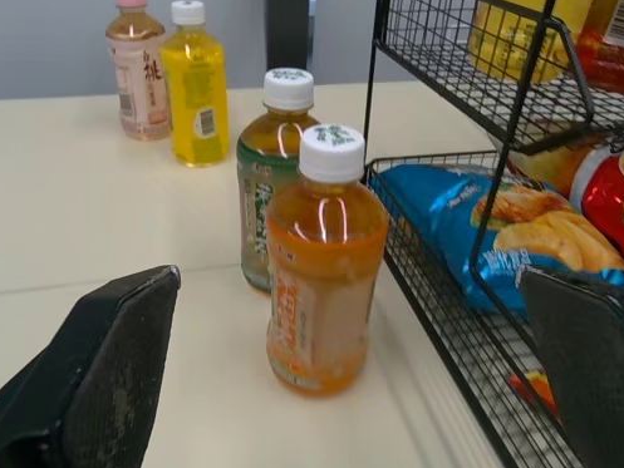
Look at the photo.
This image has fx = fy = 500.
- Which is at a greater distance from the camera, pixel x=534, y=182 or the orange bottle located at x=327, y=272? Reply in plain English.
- When pixel x=534, y=182 and the orange bottle located at x=327, y=272 are compared by camera distance, the farther is pixel x=534, y=182.
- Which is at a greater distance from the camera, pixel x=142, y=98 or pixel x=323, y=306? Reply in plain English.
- When pixel x=142, y=98 and pixel x=323, y=306 are compared by camera distance, the farther is pixel x=142, y=98.
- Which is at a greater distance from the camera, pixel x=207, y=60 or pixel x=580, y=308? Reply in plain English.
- When pixel x=207, y=60 and pixel x=580, y=308 are compared by camera distance, the farther is pixel x=207, y=60.
